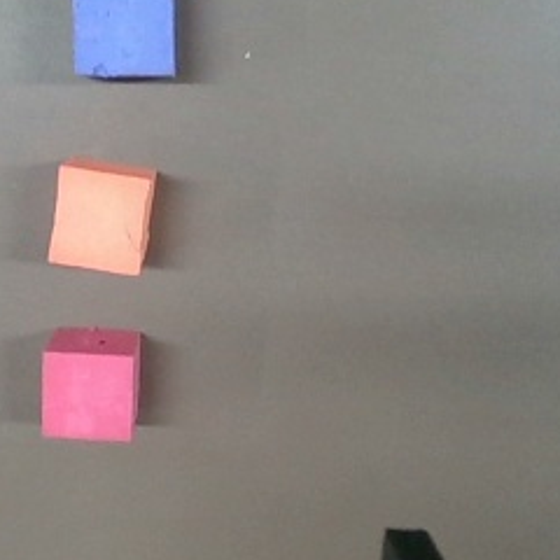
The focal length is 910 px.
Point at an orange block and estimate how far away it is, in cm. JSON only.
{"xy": [101, 229], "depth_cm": 58.0}
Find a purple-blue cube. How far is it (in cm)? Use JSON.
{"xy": [122, 12], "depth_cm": 55.1}
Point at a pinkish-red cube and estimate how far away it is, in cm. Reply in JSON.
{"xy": [89, 367], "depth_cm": 59.0}
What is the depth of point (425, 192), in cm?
62.3
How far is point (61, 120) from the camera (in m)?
0.623
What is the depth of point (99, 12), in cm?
55.1
